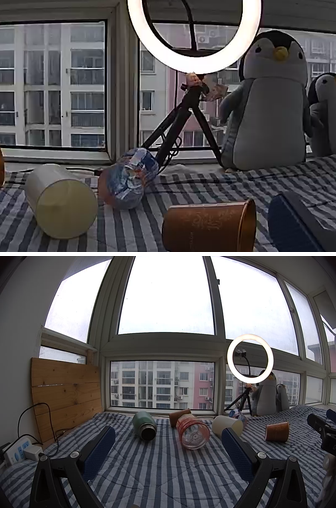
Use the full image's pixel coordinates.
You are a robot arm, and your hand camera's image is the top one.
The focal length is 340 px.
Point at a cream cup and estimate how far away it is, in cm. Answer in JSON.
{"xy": [61, 210], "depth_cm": 35.3}
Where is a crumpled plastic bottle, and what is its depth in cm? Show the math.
Location: (128, 184)
Edges: (117, 162), (144, 194)
Span in the image = √((144 − 117)² + (194 − 162)²) = 42 px
Real span ≈ 5.8 cm
Depth = focal length × real span / span in the image = 340 × 5.8 / 42 = 47.0 cm
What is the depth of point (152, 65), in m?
0.714
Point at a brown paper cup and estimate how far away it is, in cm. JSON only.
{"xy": [209, 233], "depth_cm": 28.5}
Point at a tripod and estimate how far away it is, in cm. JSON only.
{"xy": [185, 111], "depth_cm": 60.5}
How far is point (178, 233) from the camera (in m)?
0.305
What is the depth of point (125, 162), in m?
0.475
